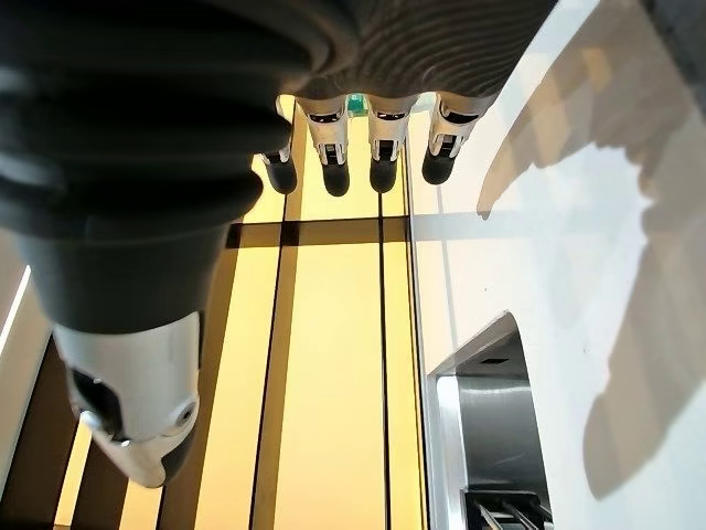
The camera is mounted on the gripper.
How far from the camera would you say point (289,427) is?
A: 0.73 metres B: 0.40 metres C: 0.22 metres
A: 0.73 metres
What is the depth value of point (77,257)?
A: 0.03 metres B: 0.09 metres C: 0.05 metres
C: 0.05 metres
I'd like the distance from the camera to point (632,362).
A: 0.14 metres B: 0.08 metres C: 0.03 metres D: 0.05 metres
B: 0.08 metres
